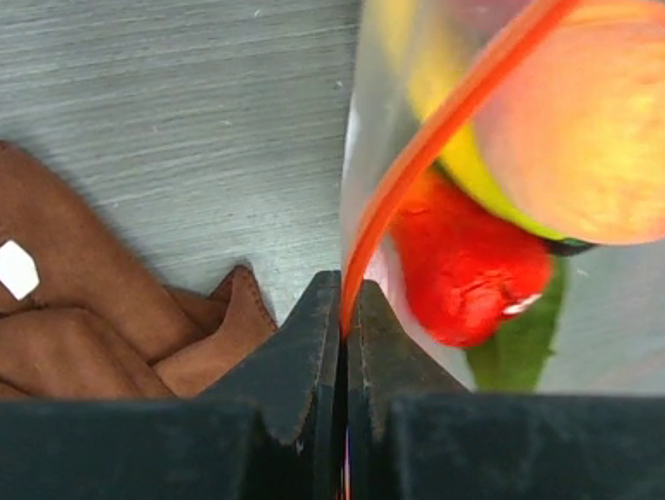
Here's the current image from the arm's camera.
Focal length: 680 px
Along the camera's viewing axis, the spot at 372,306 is 12.3cm out.
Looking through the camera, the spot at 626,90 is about 16.7cm away.
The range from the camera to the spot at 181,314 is 34.5cm.
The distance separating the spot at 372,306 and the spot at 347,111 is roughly 24.2cm.
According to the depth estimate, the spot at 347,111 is 35.1cm from the camera.
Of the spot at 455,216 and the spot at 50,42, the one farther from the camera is the spot at 50,42.
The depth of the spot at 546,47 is 18.1cm.
